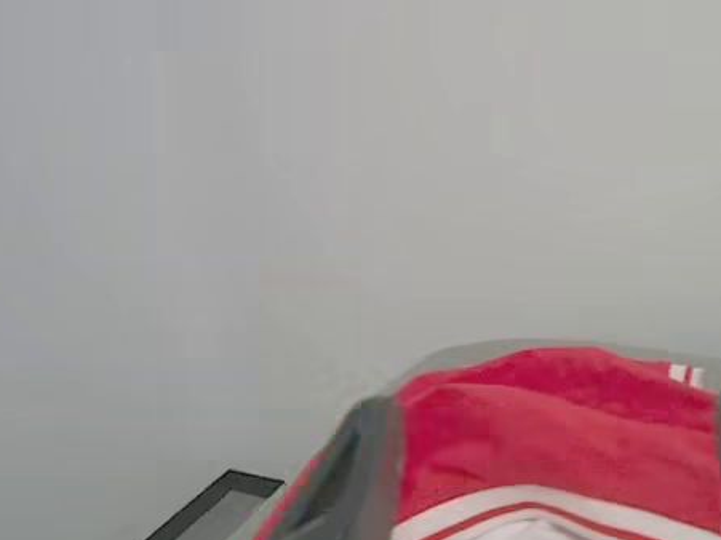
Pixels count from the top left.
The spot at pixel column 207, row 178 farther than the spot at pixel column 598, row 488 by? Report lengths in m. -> approximately 0.59 m
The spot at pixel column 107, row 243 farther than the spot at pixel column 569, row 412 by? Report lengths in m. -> approximately 0.53 m
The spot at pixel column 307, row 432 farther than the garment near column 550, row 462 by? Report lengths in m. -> approximately 0.67 m
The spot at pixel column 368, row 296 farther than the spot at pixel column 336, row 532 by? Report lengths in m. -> approximately 0.75 m
